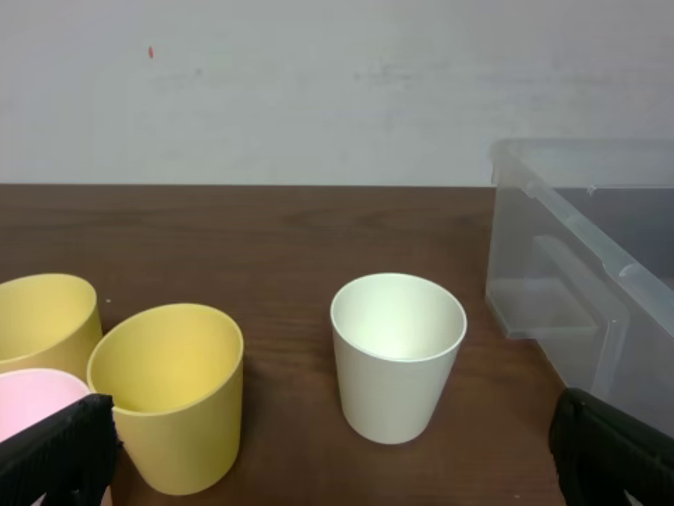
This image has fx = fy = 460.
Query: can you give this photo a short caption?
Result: colorful cups and a clear bin on a wooden table
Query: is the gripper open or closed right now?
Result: it's open, with its two fingers wide apart.
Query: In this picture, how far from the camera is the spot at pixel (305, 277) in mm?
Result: 431
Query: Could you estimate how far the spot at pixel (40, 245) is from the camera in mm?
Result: 475
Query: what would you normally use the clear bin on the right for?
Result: it's normally used for storing things.
